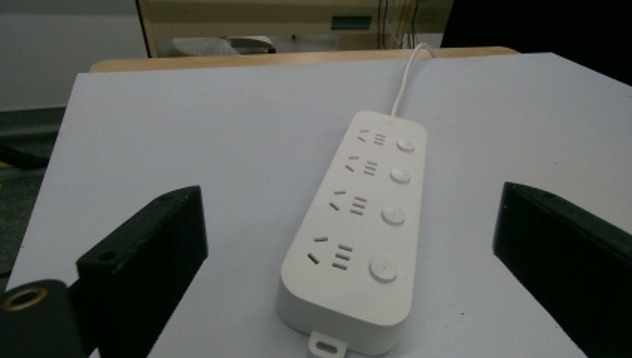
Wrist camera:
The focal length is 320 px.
1. closer one? the spot at pixel (212, 26) / the spot at pixel (319, 100)
1. the spot at pixel (212, 26)
2. the spot at pixel (319, 100)
2. the spot at pixel (319, 100)
2. Find the distance between the spot at pixel (588, 178) and the camera.
1. 31.3 centimetres
2. 18.3 centimetres
1. 31.3 centimetres
3. what depth is the spot at pixel (562, 288) at
1. 7.3 centimetres
2. 14.5 centimetres
3. 3.7 centimetres
1. 7.3 centimetres
4. How much distance separates the camera from the spot at pixel (197, 175)?
1. 10.3 centimetres
2. 40.9 centimetres
3. 16.3 centimetres
4. 25.8 centimetres
4. 25.8 centimetres
5. does the spot at pixel (428, 17) exceed 200 centimetres in distance from the camera
1. No
2. Yes
1. No
6. How far from the camera would you say the spot at pixel (392, 123) is?
1. 19.4 centimetres
2. 29.2 centimetres
2. 29.2 centimetres
